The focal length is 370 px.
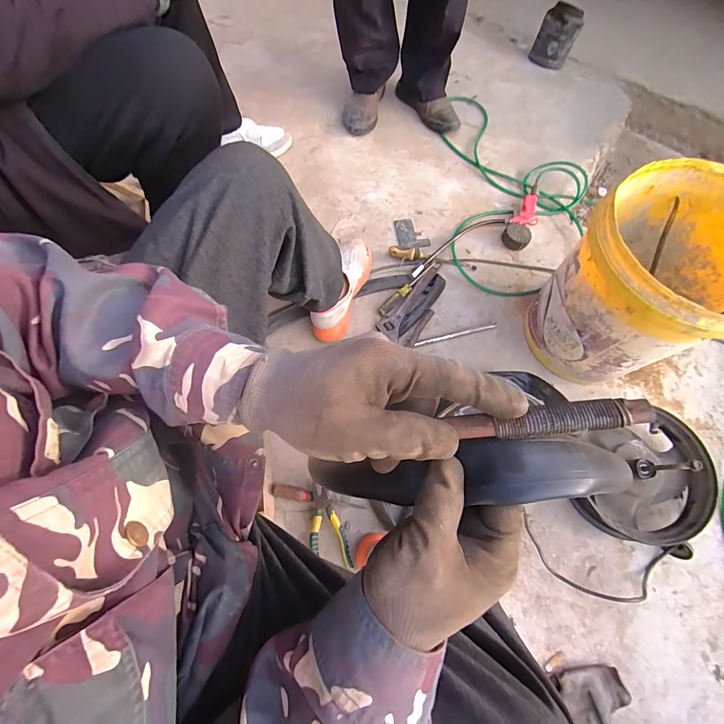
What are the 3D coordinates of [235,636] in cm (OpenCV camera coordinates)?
(-11.3, 24.5, 32.7)

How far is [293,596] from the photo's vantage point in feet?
1.137

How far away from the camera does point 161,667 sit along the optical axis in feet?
0.702

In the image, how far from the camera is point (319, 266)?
26.22 inches

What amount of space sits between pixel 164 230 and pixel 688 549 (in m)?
1.022

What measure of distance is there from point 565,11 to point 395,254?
110.6 centimetres

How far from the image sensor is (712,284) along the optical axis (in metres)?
0.695

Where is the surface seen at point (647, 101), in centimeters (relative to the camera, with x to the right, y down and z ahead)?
(101.2, -92.5, 130.2)

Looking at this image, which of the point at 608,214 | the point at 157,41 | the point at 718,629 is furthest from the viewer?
the point at 718,629

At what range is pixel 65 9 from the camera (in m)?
0.456

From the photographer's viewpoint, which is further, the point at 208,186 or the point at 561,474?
the point at 208,186

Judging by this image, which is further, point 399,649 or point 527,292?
point 527,292

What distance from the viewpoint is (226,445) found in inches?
14.45

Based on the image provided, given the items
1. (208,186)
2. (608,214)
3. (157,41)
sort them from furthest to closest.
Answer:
(608,214)
(157,41)
(208,186)

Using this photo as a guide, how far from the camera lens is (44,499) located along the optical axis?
167mm

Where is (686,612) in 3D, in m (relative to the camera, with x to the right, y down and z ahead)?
(0.612, 0.474, 0.693)

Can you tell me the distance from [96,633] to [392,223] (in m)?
0.981

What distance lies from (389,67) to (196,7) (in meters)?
0.564

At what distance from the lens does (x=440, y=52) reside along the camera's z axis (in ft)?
3.265

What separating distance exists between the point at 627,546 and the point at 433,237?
0.815m

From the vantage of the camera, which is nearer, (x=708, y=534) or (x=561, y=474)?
(x=561, y=474)

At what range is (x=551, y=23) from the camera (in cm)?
124.3

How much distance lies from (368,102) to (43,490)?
125.9 centimetres
